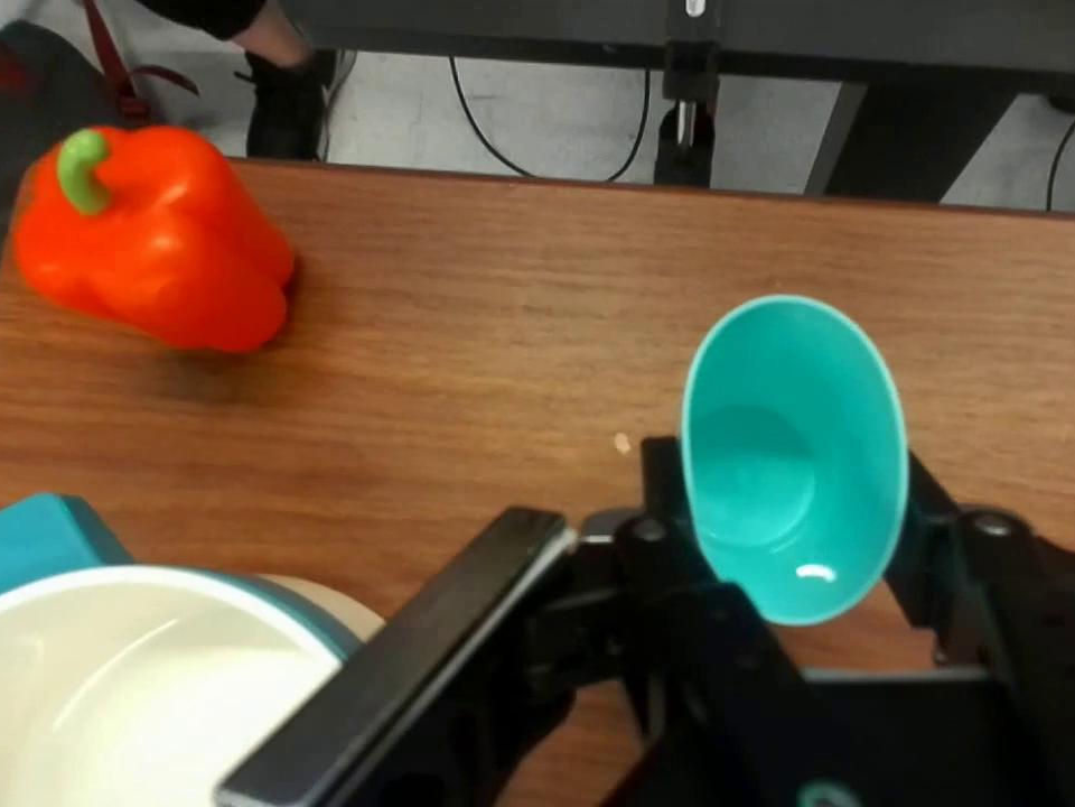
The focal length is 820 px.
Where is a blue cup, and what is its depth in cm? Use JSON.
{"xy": [792, 424], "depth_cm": 18.3}
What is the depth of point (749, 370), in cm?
17.3
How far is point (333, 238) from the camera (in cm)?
23.8
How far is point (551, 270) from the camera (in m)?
0.233
